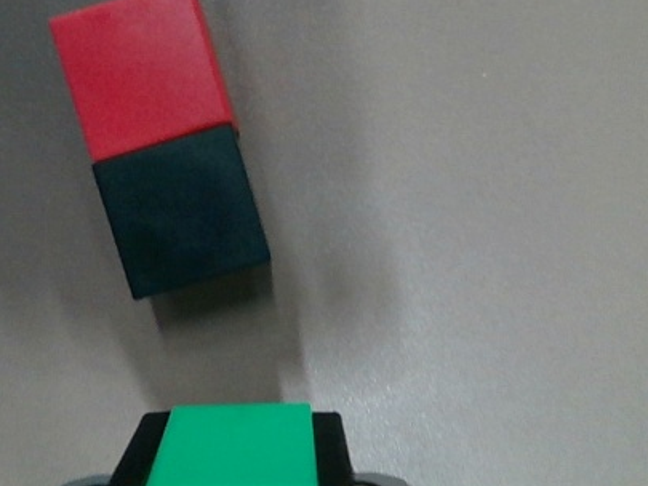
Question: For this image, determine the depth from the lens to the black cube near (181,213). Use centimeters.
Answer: 14.2 centimeters

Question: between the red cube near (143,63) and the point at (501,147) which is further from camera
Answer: The point at (501,147)

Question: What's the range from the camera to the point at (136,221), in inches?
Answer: 5.6 inches

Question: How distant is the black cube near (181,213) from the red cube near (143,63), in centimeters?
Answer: 3.5 centimeters

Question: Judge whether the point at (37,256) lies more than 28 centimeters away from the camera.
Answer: No

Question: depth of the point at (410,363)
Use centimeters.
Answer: 18.9 centimeters

